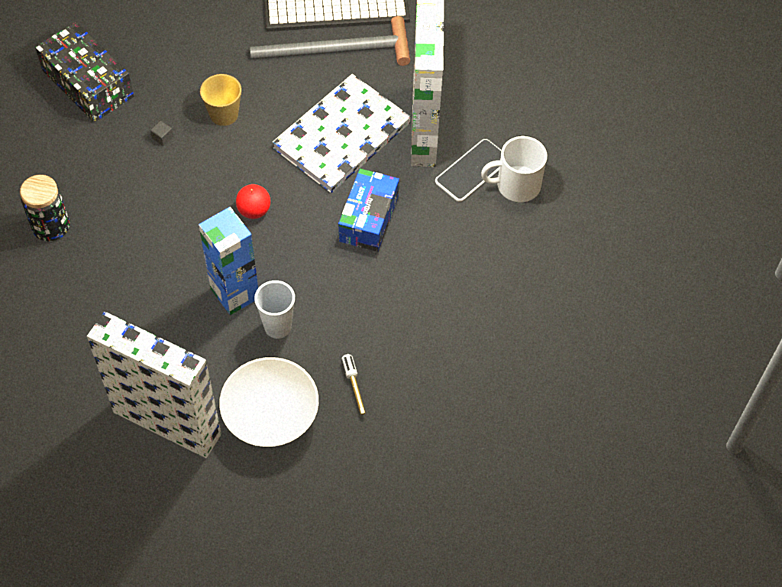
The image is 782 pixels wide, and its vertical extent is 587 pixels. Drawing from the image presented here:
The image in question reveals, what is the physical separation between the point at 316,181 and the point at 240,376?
0.462m

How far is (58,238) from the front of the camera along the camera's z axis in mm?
2704

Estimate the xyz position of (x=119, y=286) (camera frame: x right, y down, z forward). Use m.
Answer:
(-0.507, -0.014, 2.664)

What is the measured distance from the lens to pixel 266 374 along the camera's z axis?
8.377ft

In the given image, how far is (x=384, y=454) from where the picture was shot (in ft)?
8.206

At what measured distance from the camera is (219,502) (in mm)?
2451

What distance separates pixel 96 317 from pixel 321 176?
50.8 centimetres

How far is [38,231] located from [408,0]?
3.049ft

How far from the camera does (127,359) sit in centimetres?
228.5

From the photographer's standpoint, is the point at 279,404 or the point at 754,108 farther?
the point at 754,108

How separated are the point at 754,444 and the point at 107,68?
143.1 cm

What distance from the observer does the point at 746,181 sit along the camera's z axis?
110.47 inches

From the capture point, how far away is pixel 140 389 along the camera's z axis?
236.7 cm

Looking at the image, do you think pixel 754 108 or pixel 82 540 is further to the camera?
pixel 754 108

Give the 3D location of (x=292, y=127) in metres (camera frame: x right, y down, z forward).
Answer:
(-0.194, -0.329, 2.828)

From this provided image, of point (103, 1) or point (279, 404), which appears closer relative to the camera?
point (279, 404)

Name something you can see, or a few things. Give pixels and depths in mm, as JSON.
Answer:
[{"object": "box", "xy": [229, 260], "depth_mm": 2485}, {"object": "cup", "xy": [276, 308], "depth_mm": 2615}]

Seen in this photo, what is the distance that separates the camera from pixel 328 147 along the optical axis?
2804 millimetres
